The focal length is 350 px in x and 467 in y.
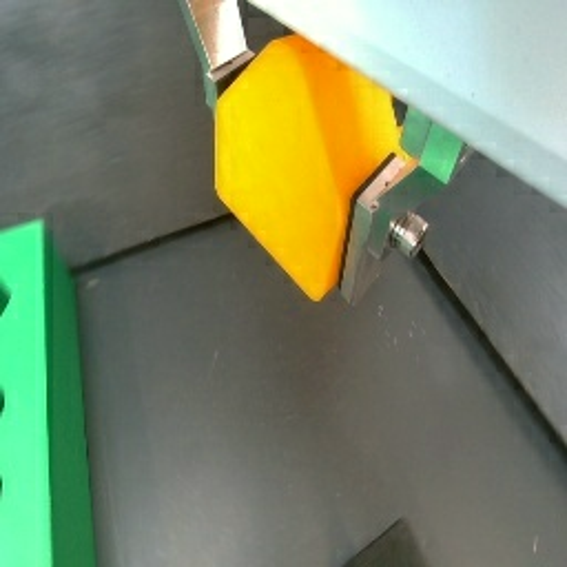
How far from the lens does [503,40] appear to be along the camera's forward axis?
5.5 cm

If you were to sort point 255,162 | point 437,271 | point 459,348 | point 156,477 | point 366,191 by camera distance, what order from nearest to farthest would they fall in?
1. point 366,191
2. point 255,162
3. point 156,477
4. point 459,348
5. point 437,271

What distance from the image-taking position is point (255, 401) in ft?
0.722

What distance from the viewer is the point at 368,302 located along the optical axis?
260 mm

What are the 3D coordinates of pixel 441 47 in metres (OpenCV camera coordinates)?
(0.030, -0.032, 0.061)

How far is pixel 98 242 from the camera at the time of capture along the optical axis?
25.8 cm

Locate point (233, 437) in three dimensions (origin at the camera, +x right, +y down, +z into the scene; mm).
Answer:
(-26, 70, 209)

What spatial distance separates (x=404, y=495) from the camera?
0.197 metres

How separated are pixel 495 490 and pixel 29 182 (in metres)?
0.336

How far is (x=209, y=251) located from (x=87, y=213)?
9.1cm

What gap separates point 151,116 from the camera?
0.854 feet

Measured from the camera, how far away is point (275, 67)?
0.380 feet

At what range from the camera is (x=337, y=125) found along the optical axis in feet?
0.381

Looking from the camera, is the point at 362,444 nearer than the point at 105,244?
Yes

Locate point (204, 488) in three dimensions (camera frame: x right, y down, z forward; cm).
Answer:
(-4.1, 8.7, 19.5)

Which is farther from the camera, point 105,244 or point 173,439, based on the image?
point 105,244

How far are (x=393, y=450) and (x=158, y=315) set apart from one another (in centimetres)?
17.1

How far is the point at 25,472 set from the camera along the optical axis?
0.486 ft

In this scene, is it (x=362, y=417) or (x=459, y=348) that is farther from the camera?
(x=459, y=348)

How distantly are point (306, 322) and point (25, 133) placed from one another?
219mm

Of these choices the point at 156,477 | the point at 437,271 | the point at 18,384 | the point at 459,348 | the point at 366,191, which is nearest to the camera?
the point at 366,191

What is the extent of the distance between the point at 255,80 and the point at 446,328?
0.201 meters

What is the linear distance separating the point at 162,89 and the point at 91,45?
51mm
